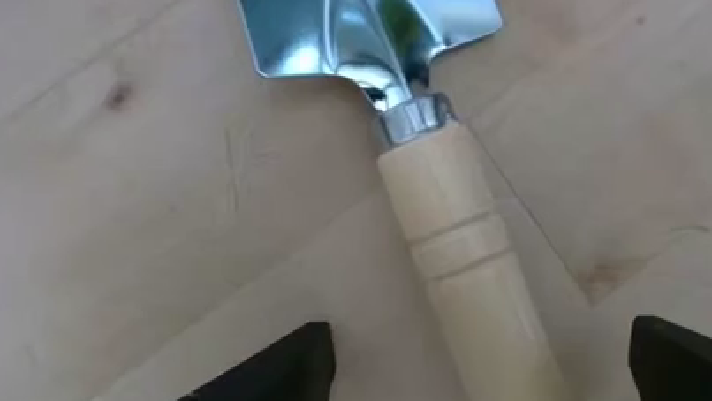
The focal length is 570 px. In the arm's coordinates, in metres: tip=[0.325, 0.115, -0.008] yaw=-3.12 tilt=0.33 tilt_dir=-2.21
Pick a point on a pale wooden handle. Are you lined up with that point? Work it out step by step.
Pale wooden handle: at (479, 331)
Spot straight below the gripper: (474, 339)
Offset right in the picture ≈ -0.004 m
Offset up in the picture ≈ 0.005 m
Picture right, in the arm's axes = (cos(yaw), sin(yaw)) = (cos(-3.12), sin(-3.12)) = (-1.000, -0.022)
Picture up, in the arm's axes = (-sin(yaw), cos(yaw)) = (0.022, -1.000)
Move = offset right * picture right + offset up * picture up = -0.004 * (-1.000, -0.022) + 0.005 * (0.022, -1.000) = (0.004, -0.005) m
New position = tip + move = (0.325, 0.115) + (0.004, -0.005) = (0.329, 0.110) m
Distance to move = sqrt(0.004^2 + (-0.005)^2) = 0.006 m
Lined up (within 0.02 m)? 0.006 < 0.02, so yes
